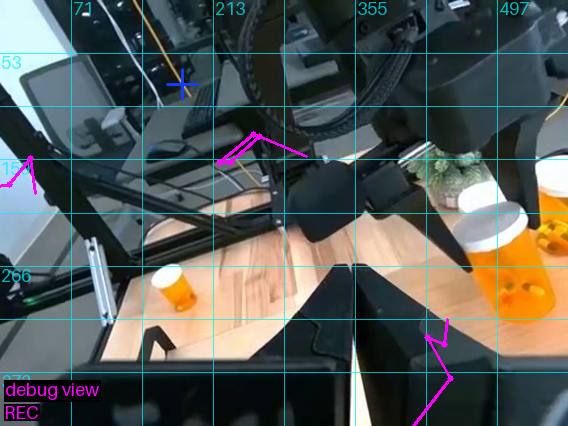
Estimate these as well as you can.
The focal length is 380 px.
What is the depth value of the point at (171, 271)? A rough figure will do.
The point at (171, 271) sits about 61 centimetres away.
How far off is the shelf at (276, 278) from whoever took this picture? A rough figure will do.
Roughly 61 centimetres.
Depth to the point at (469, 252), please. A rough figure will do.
About 22 centimetres from the camera.
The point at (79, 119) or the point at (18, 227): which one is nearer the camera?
Should be the point at (79, 119).
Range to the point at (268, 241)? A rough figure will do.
Close to 69 centimetres.
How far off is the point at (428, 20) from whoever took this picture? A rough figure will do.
19 centimetres, roughly.
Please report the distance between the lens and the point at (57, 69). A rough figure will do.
About 253 centimetres from the camera.
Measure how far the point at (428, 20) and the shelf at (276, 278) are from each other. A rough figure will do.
My estimate is 47 centimetres.
